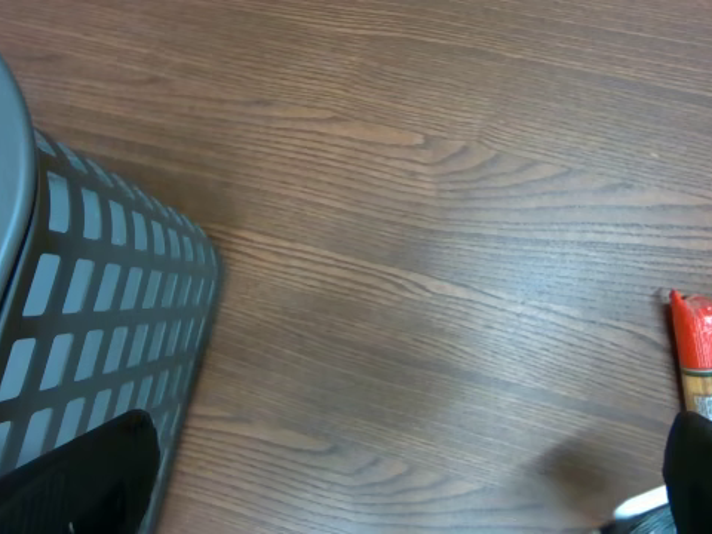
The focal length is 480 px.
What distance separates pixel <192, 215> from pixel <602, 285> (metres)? approximately 0.377 m
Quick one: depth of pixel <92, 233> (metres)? approximately 0.241 m
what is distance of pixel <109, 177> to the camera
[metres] approximately 0.276 m
